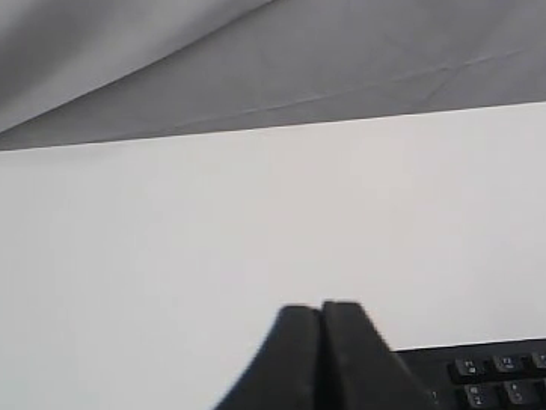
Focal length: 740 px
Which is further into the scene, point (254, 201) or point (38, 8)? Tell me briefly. The farther one is point (38, 8).
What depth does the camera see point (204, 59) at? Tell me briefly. 102.0 cm, roughly.
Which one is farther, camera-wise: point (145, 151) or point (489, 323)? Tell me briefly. I'd go with point (145, 151).
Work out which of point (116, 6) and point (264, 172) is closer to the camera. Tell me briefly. The nearer one is point (264, 172).
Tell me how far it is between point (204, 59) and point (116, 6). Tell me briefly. They're about 13.4 cm apart.
